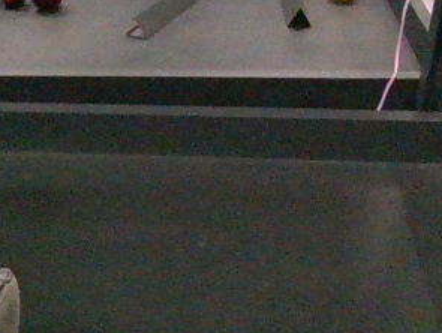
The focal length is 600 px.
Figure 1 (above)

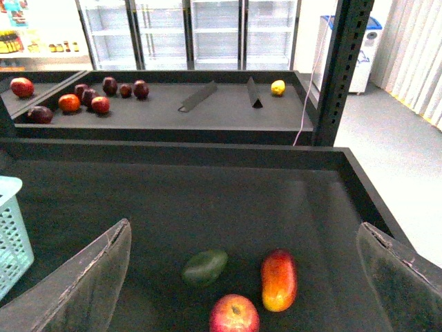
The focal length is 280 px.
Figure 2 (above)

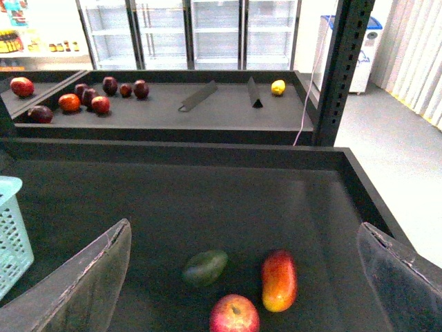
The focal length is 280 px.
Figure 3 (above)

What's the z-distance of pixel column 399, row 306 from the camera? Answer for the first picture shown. ~61.5 centimetres.
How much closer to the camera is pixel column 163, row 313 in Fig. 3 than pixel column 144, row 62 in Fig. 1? 61.5 centimetres.
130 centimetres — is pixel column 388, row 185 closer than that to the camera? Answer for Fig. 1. Yes.
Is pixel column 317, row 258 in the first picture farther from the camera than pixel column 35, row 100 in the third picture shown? No.
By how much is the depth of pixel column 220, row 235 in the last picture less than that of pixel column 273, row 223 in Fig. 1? 11.7 centimetres.
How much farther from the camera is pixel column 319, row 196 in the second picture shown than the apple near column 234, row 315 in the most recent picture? 32.5 centimetres.
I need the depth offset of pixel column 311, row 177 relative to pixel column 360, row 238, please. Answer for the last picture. ~70.7 centimetres.
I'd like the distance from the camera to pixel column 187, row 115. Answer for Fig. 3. ~113.5 centimetres.
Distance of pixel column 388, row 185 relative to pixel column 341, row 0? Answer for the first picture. ~66.2 centimetres.
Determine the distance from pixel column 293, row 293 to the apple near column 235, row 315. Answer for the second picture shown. ~11.9 centimetres.
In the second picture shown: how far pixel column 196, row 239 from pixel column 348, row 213 ~38.5 centimetres.
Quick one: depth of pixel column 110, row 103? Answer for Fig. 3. ~125.7 centimetres.
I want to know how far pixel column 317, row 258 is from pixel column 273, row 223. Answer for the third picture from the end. ~7.6 centimetres.
